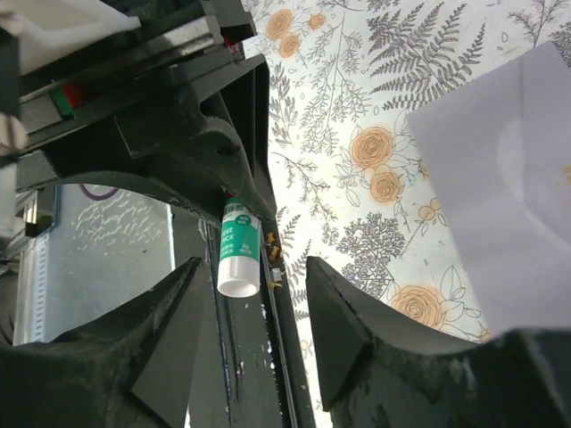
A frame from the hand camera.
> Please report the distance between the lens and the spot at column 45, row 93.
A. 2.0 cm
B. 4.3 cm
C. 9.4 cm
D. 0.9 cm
C
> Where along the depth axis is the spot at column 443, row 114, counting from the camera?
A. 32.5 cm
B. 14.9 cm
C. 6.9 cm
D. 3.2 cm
A
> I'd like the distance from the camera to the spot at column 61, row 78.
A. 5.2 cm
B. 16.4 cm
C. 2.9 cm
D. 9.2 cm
D
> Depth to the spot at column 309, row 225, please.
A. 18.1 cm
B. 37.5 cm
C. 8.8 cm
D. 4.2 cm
B
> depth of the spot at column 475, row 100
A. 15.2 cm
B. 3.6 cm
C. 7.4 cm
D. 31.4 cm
D
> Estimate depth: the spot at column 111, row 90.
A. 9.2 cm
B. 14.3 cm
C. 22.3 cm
A
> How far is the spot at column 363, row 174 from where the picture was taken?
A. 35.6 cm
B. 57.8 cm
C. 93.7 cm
A
